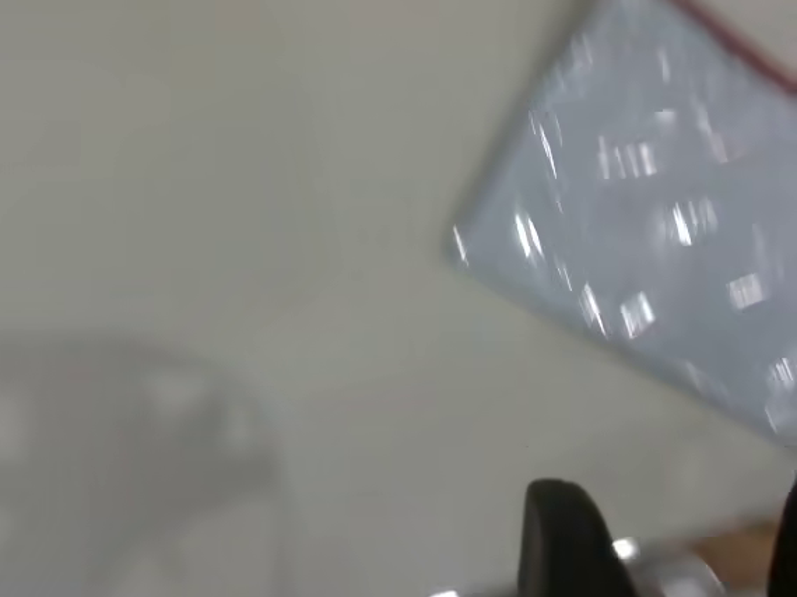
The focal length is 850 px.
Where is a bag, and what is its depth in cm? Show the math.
Pixel: (659, 209)
Opposite edges: (615, 348), (765, 73)
Apparent size = √((765 − 615)² + (348 − 73)²) = 313 px
Actual size ≈ 21.0 cm
Distance from the camera = focal length × actual size ÷ apparent size = 850 × 21.0 ÷ 313 = 57.0 cm
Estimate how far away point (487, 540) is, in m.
0.515
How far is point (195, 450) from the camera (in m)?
0.472
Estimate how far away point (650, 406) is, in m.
0.545
